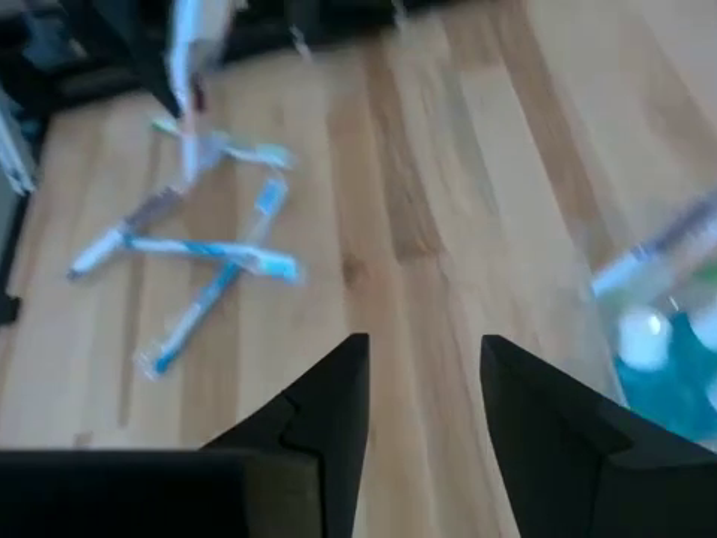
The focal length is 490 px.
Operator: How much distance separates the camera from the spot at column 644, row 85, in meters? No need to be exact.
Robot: 0.40
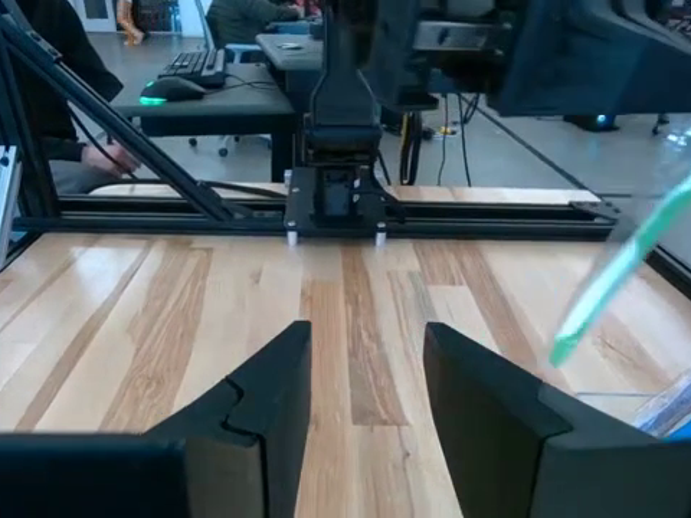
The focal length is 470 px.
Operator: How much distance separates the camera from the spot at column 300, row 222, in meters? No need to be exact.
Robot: 0.56
